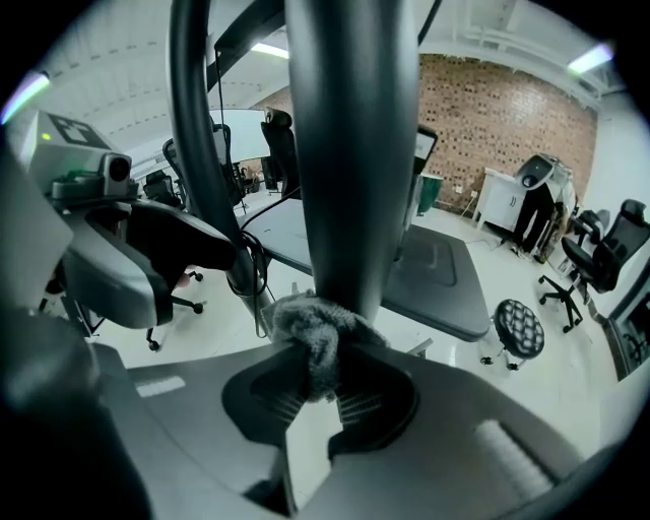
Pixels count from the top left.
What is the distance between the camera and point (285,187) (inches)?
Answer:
approx. 43.9 inches
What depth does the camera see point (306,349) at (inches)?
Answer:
approx. 3.4 inches
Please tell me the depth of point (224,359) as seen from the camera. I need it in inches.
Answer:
approx. 2.3 inches
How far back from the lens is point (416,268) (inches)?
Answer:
approx. 6.8 inches
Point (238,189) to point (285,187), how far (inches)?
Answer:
approx. 17.3 inches
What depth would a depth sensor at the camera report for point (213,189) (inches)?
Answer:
approx. 6.4 inches
